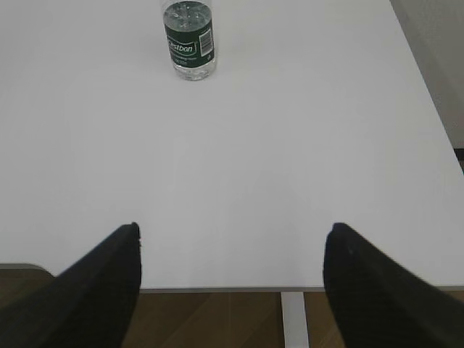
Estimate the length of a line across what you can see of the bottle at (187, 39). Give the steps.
True size: about 5.5 cm
Edge pixels: (168, 41), (213, 38)
Size in the image = sqrt((213 - 168)^2 + (41 - 38)^2) = 45 px
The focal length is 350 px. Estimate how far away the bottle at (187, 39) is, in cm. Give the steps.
Depth = focal length * true size / size in the image = 350 * 5.5 / 45 = 42.8 cm
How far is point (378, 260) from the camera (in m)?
0.09
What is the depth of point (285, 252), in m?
0.34
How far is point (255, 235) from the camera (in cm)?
34.7
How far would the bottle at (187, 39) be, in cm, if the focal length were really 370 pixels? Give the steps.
Depth = focal length * true size / size in the image = 370 * 5.5 / 45 = 45.2 cm
